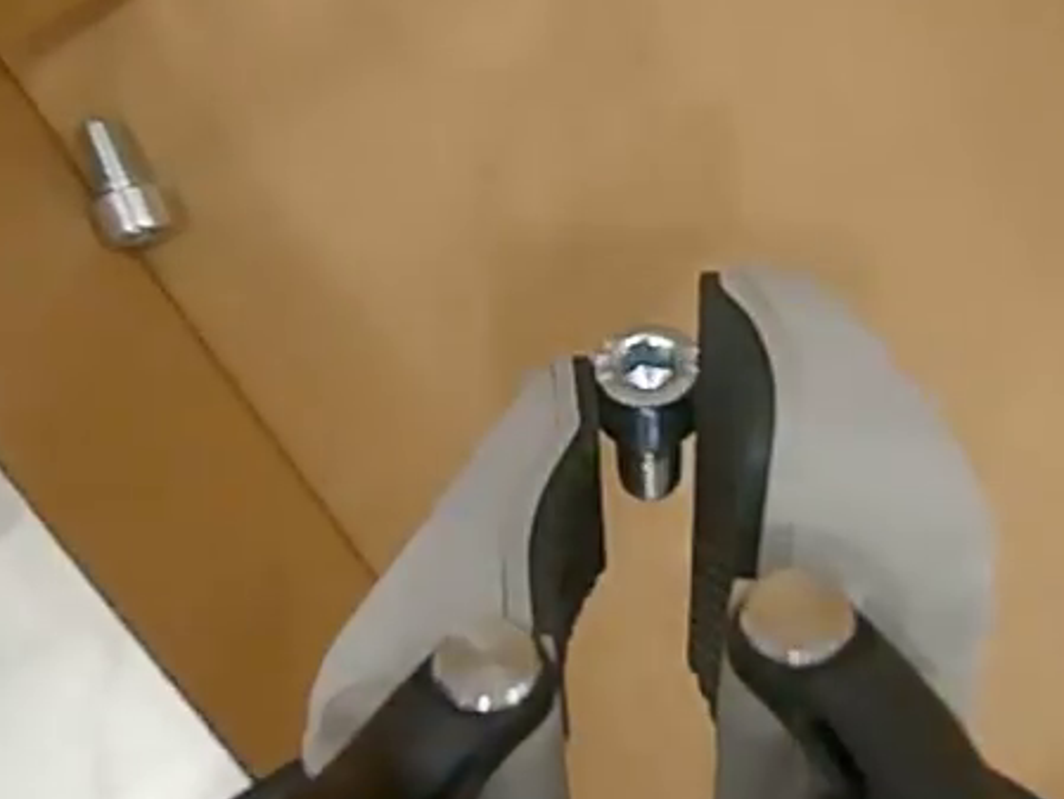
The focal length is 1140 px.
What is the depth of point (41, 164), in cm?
18.6
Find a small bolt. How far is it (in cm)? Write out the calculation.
Location: (650, 449)
Edges: (641, 330), (641, 501)
Size in pixels = 501 - 330 = 171 px
Physical size ≈ 1.9 cm
Depth = focal length · physical size / size in pixels = 1140 · 1.9 / 171 = 12.7 cm
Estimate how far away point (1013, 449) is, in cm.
22.0
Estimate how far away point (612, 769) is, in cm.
23.1
